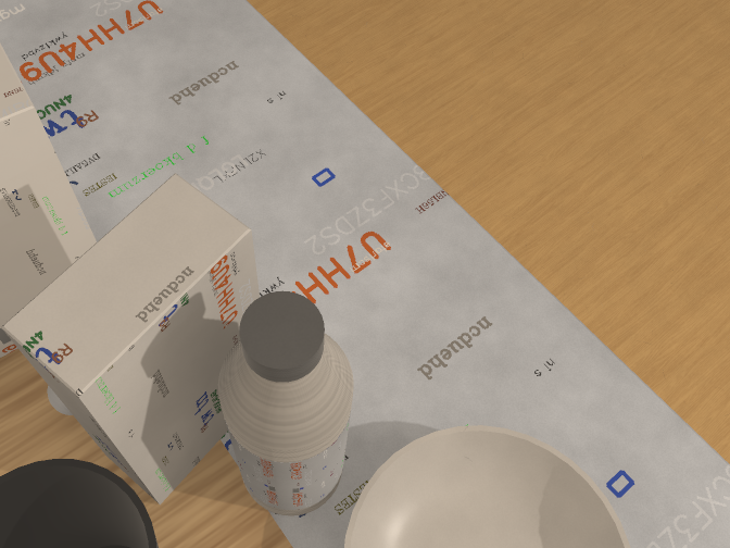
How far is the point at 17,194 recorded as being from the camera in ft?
1.175

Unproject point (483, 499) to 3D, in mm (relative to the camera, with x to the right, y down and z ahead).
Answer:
(64, 121, 434)

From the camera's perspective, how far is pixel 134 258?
29.9cm

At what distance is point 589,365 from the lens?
0.480 meters

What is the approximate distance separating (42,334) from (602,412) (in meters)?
0.317

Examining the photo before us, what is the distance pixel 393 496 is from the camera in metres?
0.421

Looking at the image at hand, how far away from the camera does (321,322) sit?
0.928 feet

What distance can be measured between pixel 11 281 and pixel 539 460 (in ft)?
0.957

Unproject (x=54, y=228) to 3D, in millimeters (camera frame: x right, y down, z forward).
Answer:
(-154, -22, 392)

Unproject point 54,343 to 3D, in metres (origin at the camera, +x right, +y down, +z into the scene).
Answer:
(-0.111, 0.025, 0.281)

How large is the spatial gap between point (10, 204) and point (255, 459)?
0.162 meters

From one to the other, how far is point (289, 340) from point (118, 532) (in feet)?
0.585

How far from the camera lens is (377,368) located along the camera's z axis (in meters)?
0.470

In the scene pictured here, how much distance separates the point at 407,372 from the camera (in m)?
0.470

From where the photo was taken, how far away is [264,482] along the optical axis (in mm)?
369

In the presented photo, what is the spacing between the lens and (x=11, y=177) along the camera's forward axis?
1.141 feet

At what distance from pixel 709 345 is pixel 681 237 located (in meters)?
0.234
